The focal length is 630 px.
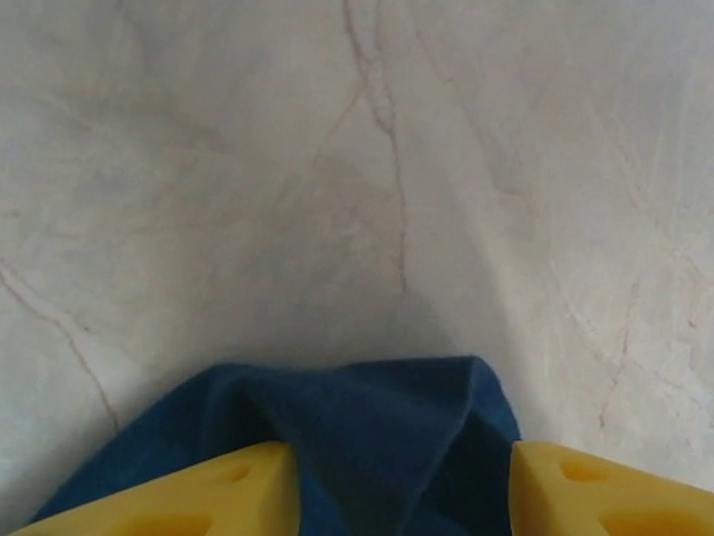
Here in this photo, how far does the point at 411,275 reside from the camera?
0.363 ft

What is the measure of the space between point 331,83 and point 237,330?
43 millimetres

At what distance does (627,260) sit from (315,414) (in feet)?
0.237

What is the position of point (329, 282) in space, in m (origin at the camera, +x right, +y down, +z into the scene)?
(-0.004, 0.002, 0.107)

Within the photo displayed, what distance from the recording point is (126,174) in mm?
92

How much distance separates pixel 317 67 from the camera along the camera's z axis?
0.307 feet

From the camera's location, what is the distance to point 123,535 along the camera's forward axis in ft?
0.236

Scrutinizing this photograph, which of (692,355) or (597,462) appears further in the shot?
(692,355)

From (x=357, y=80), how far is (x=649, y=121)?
0.058 m

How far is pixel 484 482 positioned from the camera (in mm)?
107

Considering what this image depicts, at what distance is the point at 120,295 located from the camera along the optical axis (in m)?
0.098

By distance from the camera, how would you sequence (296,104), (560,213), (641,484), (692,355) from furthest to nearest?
1. (692,355)
2. (560,213)
3. (296,104)
4. (641,484)

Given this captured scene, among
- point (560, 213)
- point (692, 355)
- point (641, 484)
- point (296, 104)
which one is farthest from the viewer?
point (692, 355)

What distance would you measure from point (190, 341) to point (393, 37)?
0.191 feet

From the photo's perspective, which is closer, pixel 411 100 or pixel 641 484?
pixel 641 484

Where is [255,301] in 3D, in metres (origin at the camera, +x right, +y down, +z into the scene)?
(-0.017, 0.005, 0.104)

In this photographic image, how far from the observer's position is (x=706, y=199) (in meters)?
0.124

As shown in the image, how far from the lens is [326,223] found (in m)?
0.103

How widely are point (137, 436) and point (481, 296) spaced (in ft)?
0.209

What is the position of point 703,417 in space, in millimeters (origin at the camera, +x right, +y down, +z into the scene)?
(84, 37, 148)

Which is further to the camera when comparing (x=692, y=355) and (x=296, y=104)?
(x=692, y=355)

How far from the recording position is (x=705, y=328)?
0.137 metres

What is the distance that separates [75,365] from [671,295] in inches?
4.56
